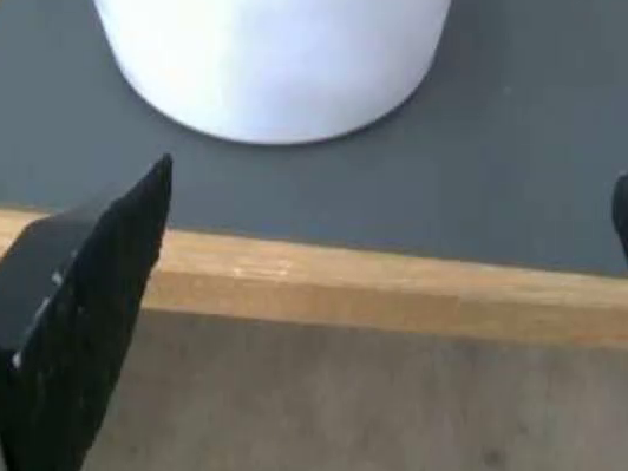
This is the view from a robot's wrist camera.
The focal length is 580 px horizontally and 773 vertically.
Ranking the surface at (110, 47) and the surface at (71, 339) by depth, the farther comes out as the surface at (110, 47).
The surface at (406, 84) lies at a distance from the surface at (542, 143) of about 7.6cm.
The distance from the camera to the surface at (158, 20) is 25.6cm.
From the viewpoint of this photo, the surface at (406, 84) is 30.0cm away.
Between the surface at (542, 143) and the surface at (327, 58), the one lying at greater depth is the surface at (542, 143).
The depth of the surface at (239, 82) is 26.5cm.
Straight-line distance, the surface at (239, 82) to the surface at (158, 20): 4.0cm.
